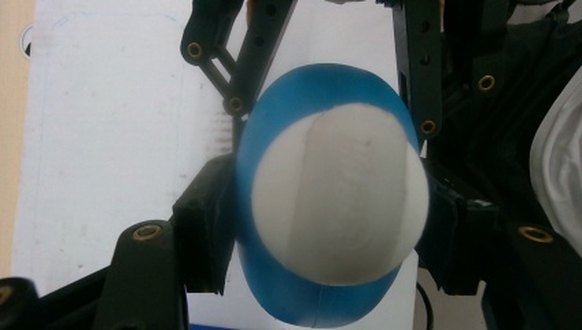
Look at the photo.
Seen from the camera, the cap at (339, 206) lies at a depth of 61 millimetres.
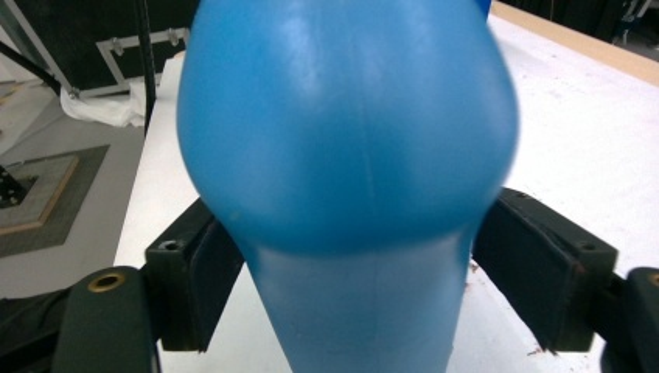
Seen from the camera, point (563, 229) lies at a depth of 74 millimetres.
